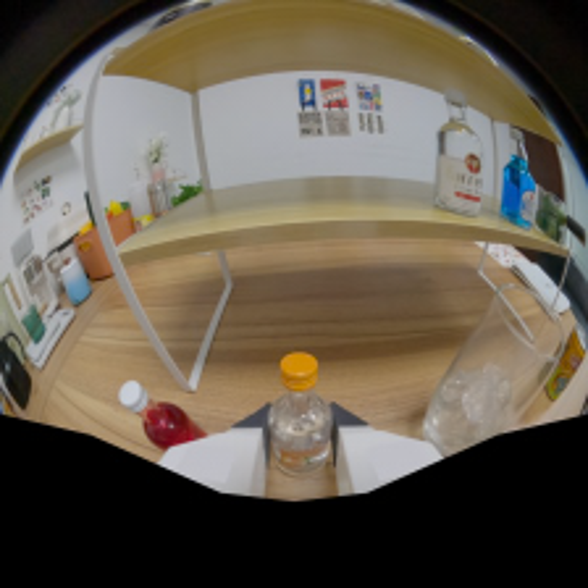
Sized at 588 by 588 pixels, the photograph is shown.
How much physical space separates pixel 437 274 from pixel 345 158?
1647 millimetres

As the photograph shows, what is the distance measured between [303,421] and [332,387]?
117 mm

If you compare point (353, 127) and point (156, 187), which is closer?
point (156, 187)

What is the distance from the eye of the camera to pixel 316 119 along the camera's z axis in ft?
4.589

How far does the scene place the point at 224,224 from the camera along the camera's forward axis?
11.9 centimetres

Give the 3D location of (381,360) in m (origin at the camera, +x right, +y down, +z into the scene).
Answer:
(0.092, 0.069, 0.222)

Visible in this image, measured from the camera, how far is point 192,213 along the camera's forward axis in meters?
0.162

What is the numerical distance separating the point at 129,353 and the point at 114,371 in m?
0.039

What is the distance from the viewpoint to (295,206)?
0.450 feet

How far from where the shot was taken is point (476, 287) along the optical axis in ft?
1.006

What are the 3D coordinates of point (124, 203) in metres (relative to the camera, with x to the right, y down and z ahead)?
(-0.517, -0.282, 0.510)

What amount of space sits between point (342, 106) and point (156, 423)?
2.051 m

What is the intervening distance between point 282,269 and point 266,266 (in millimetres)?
34

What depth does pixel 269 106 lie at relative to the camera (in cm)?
132.9

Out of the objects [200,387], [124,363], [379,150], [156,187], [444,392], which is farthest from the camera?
[379,150]

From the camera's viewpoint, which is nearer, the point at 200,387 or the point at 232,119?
the point at 200,387

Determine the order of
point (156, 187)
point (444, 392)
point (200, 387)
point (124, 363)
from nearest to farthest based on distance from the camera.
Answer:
point (444, 392) → point (200, 387) → point (124, 363) → point (156, 187)

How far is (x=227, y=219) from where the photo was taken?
5.05 inches

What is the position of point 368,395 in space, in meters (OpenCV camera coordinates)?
(0.069, 0.093, 0.192)

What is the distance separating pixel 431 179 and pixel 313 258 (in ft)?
6.507

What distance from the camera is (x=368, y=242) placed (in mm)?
472

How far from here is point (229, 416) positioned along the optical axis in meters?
0.185

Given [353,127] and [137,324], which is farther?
[353,127]
